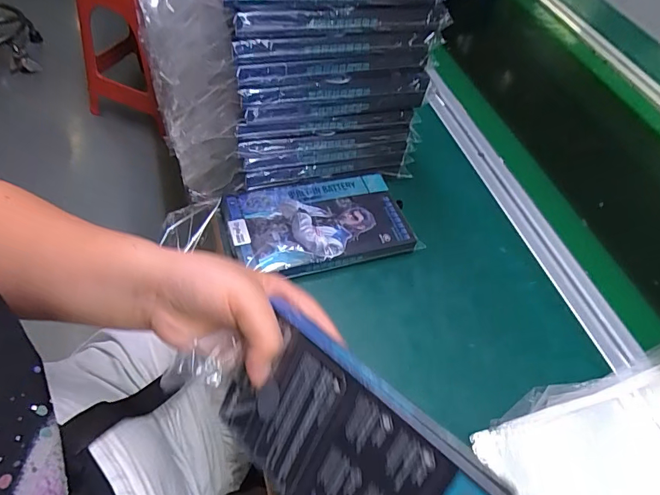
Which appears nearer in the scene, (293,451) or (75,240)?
(293,451)

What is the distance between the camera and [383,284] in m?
0.40

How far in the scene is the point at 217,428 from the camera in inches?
16.64

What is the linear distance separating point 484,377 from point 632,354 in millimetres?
141

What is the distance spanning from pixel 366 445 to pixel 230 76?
0.921 ft

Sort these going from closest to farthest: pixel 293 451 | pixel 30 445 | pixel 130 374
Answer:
pixel 30 445 → pixel 293 451 → pixel 130 374

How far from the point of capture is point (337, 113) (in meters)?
0.39

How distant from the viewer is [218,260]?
0.867 feet

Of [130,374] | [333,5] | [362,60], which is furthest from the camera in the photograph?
[130,374]

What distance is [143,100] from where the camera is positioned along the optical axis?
145.7cm

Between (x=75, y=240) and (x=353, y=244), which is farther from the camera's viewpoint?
(x=353, y=244)

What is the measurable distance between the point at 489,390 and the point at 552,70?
0.72 metres

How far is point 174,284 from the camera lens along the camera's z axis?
0.25 m

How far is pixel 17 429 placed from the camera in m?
0.18

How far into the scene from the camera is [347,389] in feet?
0.74

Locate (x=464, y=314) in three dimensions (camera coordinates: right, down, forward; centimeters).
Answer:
(11.9, 6.1, 38.9)

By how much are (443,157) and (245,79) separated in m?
0.25

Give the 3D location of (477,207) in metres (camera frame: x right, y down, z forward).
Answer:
(0.156, -0.041, 0.471)

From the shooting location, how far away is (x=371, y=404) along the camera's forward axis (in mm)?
215

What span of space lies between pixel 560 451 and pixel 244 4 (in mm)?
386

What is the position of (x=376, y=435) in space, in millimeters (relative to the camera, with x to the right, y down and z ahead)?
(23, 94, 212)

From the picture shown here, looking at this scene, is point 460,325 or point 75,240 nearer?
point 75,240

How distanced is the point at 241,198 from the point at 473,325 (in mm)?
241
